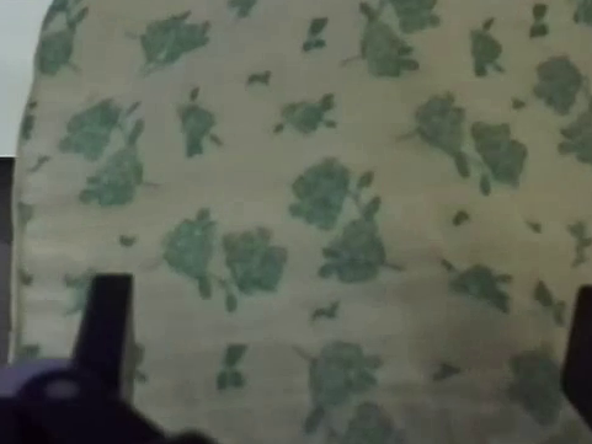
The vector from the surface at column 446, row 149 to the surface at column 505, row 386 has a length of 50 millimetres.
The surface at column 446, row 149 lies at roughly 193 millimetres from the camera.
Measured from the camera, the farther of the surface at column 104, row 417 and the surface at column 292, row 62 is the surface at column 292, row 62.
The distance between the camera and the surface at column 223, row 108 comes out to 195 millimetres.
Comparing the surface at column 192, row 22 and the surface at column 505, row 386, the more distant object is the surface at column 192, row 22.
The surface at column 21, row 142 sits 196 millimetres from the camera.
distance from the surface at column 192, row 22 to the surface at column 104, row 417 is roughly 122 millimetres
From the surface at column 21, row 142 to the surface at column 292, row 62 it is 63 millimetres.
